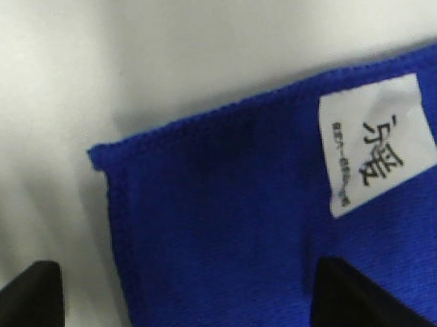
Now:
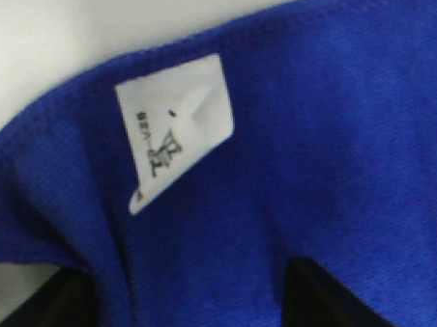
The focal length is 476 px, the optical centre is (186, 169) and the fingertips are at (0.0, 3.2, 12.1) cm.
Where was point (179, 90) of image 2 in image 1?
[376, 104]
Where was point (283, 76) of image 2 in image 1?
out of view
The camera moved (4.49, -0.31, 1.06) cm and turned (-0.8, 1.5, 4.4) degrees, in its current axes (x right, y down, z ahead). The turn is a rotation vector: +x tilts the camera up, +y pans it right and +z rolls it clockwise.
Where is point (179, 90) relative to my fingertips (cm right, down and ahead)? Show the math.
In image 1: (376, 104)
Lens distortion: small
With the camera's turn undone = (376, 104) rotated by (0.8, -1.5, -4.4) degrees = (356, 84)
Disparity in x = 356 - 179 = 177 px
Pixels from centre = 356 - 186 = 170 px
Depth = (focal length × move right - pixels from centre × move ahead) / disparity = (476 × 4.49 - 170 × 1.06) / 177 = (2137.24 - 180.2) / 177 = 1957.04 / 177 = 11.1 cm
Right of the camera = (x - centre x) × depth / focal length = (179 - 186) × 11.1 / 476 = -0.2 cm
Down from the camera = (y - centre y) × depth / focal length = (90 - 169) × 11.1 / 476 = -1.8 cm
Offset = (right, down, depth) - fingertips = (-0.2, -1.8, 11.1) - (0.0, 3.2, 12.1) = (-0.2, -5.0, -1.0) cm
If I closed now, would that point be between the fingertips? no
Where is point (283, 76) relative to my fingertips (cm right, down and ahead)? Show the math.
In image 1: out of view, so can't triangulate
Depth by eye ≈ 11.6 cm
Right of the camera = (x - centre x) × depth / focal length = (283 - 186) × 11.6 / 476 = 2.4 cm
Down from the camera = (y - centre y) × depth / focal length = (76 - 169) × 11.6 / 476 = -2.3 cm
Offset = (right, down, depth) - fingertips = (2.4, -2.3, 11.6) - (0.0, 3.2, 12.1) = (2.4, -5.5, -0.5) cm
If I closed now, would that point be between the fingertips? no
